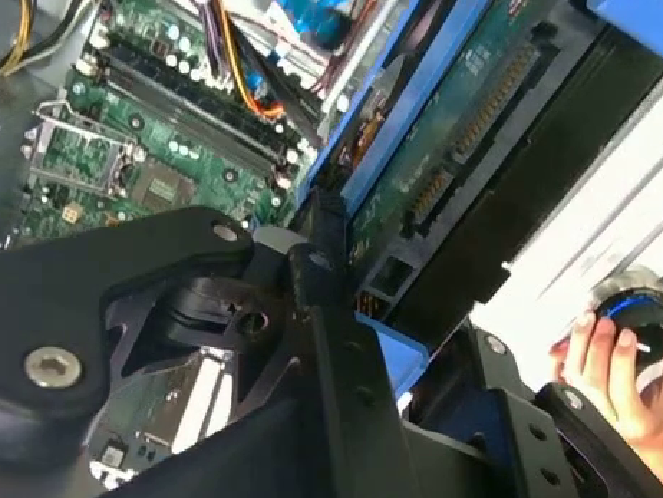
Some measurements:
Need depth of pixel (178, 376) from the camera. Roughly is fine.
~463 mm
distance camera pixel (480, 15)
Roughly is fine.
~117 mm
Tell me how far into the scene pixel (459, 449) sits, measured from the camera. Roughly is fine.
~89 mm
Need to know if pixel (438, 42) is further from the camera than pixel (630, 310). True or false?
false
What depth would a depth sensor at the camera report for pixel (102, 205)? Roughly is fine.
~441 mm
